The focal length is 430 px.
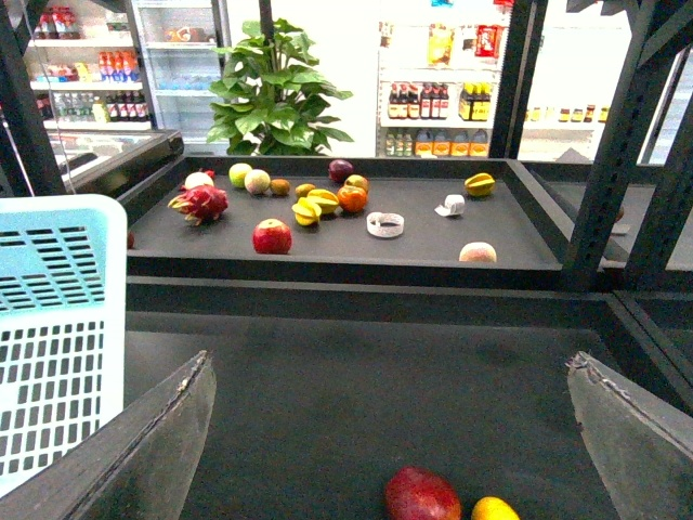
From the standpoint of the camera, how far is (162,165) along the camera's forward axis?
54.90 inches

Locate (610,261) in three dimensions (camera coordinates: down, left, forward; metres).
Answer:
(-0.007, -0.530, 0.863)

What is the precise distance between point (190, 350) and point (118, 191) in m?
0.666

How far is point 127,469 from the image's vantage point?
0.220 feet

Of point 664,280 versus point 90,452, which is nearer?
point 90,452

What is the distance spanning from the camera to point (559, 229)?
1.012 metres

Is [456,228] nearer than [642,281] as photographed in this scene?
No

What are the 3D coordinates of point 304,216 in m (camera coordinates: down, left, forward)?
(-0.128, 0.111, 1.133)

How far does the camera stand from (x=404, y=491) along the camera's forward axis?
485mm

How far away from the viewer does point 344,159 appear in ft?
4.861

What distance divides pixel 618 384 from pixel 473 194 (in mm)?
1323

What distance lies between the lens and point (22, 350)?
1.545 ft

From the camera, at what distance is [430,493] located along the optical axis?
0.477 metres

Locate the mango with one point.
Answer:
[494, 509]

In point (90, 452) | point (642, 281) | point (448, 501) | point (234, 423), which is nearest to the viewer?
point (90, 452)

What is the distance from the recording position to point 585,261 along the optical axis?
78.3 centimetres

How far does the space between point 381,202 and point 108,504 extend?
1274 mm

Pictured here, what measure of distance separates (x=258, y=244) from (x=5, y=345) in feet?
1.913

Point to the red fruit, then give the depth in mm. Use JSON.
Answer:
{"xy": [421, 495], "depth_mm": 476}
